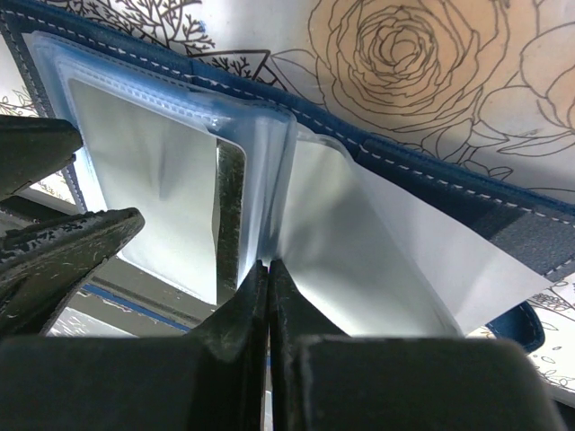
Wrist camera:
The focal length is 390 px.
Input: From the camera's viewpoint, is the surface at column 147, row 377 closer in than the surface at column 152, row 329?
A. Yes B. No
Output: A
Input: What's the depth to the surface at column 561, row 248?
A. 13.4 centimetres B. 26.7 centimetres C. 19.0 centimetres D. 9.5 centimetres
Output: D
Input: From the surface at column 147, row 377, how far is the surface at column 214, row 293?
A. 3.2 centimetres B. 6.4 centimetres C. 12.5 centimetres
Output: C
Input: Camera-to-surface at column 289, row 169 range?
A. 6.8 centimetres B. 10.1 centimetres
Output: B
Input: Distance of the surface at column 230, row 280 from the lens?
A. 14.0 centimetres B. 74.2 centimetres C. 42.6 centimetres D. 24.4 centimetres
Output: A
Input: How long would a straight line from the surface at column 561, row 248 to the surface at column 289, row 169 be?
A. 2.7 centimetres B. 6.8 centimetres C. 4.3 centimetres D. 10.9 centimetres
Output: B
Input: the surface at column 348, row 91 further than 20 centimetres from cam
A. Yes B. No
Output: B
